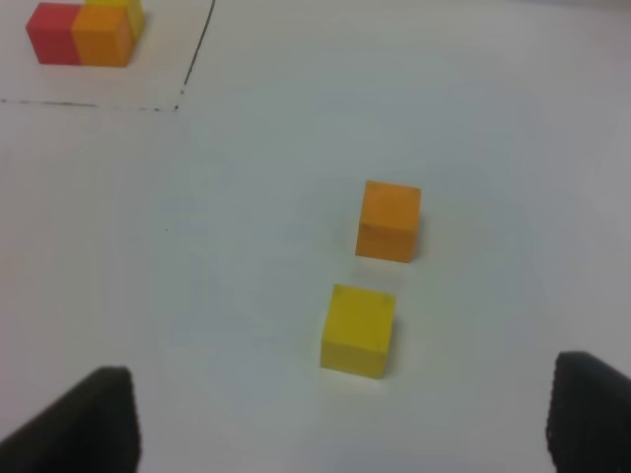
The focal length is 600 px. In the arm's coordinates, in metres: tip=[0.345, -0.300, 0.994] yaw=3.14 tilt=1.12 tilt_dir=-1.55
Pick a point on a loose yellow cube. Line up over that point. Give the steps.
Loose yellow cube: at (357, 330)
Spot straight below the gripper: below the image
Error right in the image ≈ 0.021 m
Error up in the image ≈ 0.140 m
Image right, in the arm's axes = (cos(yaw), sin(yaw)) = (cos(3.14), sin(3.14)) = (-1.000, 0.002)
Image up, in the arm's axes = (-sin(yaw), cos(yaw)) = (-0.002, -1.000)
Move = error right · image right + error up · image up = 0.021 · (-1.000, 0.002) + 0.140 · (-0.002, -1.000) = (-0.021, -0.140) m
New position = tip + move = (0.345, -0.300) + (-0.021, -0.140) = (0.324, -0.440) m
Length of the move = √((-0.021)² + (-0.140)²) = 0.142 m
Lined up to begin with (within 0.02 m)? 0.142 ≥ 0.02, so no
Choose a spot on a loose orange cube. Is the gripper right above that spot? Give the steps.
Loose orange cube: at (388, 220)
Spot straight below the gripper: below the image
Error right in the image ≈ 0.049 m
Error up in the image ≈ 0.226 m
Image right, in the arm's axes = (cos(yaw), sin(yaw)) = (cos(3.14), sin(3.14)) = (-1.000, 0.002)
Image up, in the arm's axes = (-sin(yaw), cos(yaw)) = (-0.002, -1.000)
Move = error right · image right + error up · image up = 0.049 · (-1.000, 0.002) + 0.226 · (-0.002, -1.000) = (-0.049, -0.226) m
New position = tip + move = (0.345, -0.300) + (-0.049, -0.226) = (0.296, -0.526) m
Length of the move = √((-0.049)² + (-0.226)²) = 0.231 m
Lined up (within 0.02 m)? 0.231 ≥ 0.02, so no
